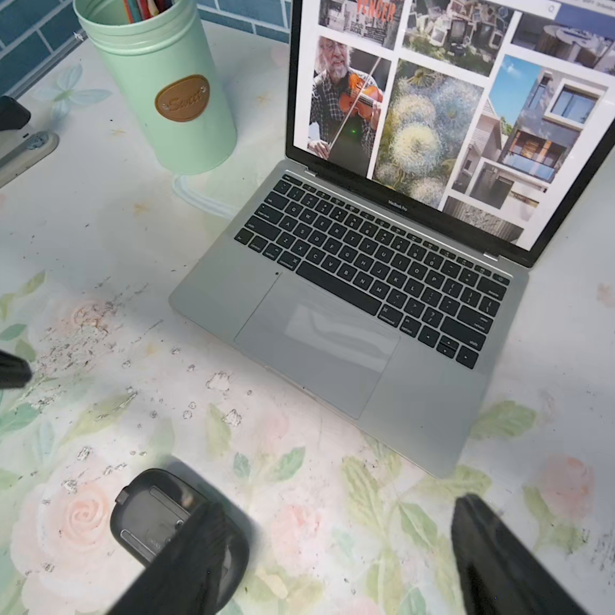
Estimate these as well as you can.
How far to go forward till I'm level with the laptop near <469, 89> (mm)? 293 mm
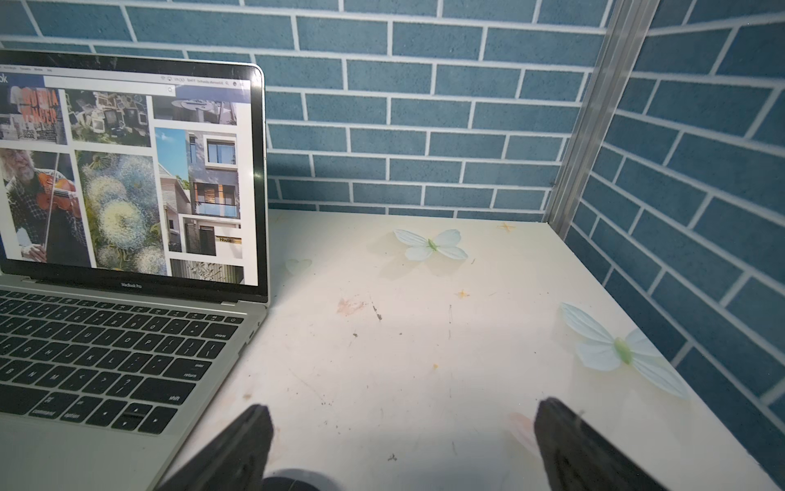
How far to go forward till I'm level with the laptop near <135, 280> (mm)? 187 mm
